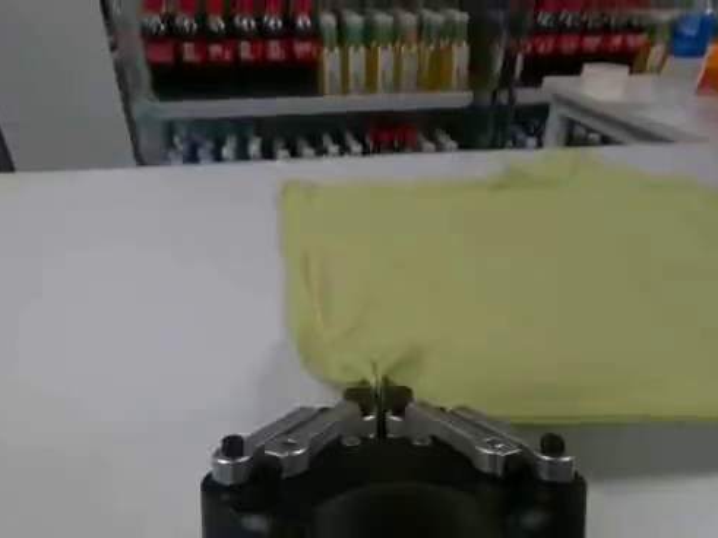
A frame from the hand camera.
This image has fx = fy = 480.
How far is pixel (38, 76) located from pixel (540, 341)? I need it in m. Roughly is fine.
Looks like 2.0m.

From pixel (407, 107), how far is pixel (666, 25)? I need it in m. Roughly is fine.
Around 0.8m.

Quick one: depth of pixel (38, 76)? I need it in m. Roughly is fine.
The camera is 1.7m from pixel (38, 76).

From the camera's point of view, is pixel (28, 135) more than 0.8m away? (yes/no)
yes

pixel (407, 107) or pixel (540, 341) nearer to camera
Pixel (540, 341).

